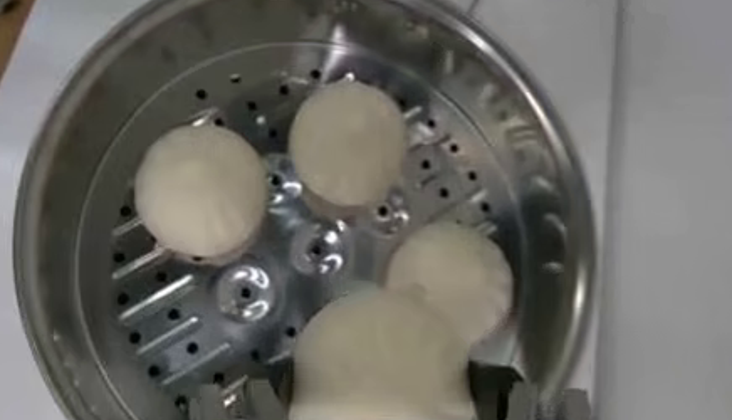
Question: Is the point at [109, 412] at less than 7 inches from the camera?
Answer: No.

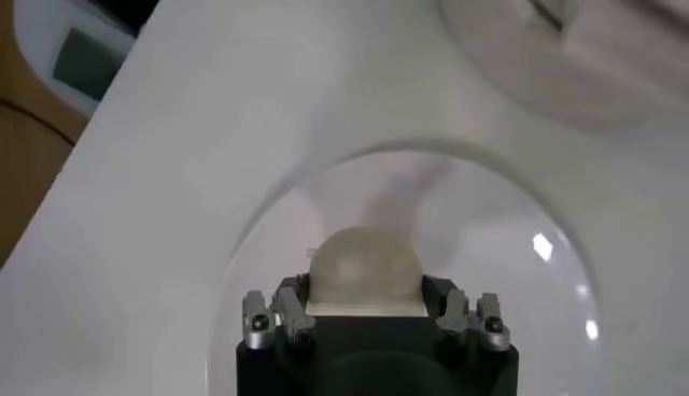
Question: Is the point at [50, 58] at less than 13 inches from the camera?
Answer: No.

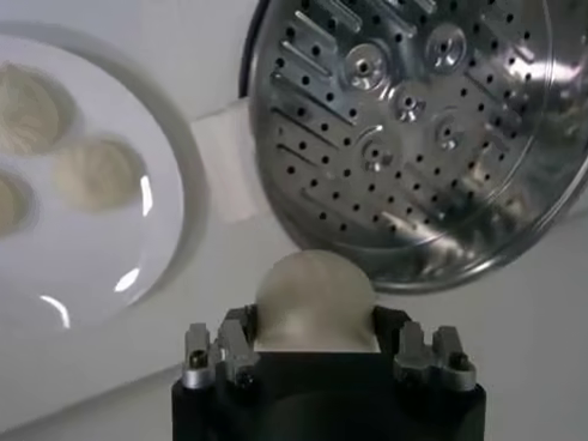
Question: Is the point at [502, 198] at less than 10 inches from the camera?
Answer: No.

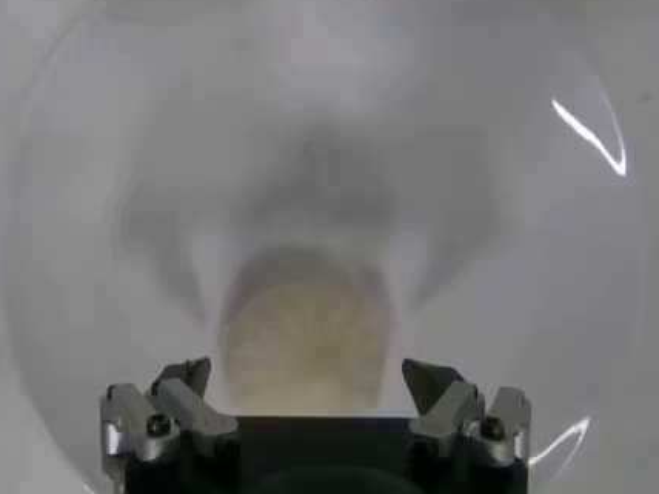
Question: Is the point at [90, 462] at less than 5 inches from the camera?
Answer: No.

